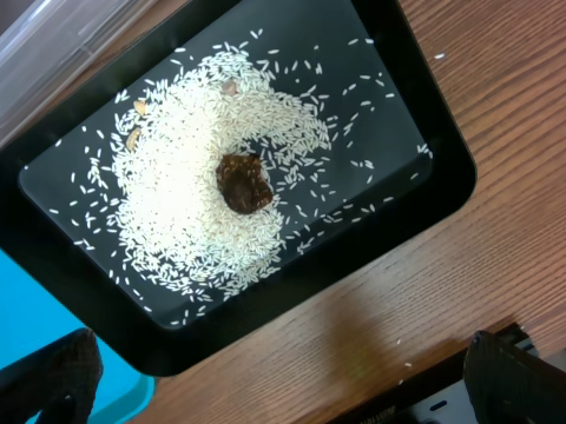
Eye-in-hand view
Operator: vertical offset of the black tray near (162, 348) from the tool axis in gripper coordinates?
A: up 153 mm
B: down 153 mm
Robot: B
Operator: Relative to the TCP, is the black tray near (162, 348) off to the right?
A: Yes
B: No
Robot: B
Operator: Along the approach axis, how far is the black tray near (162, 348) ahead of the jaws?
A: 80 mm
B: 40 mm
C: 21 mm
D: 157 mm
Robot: D
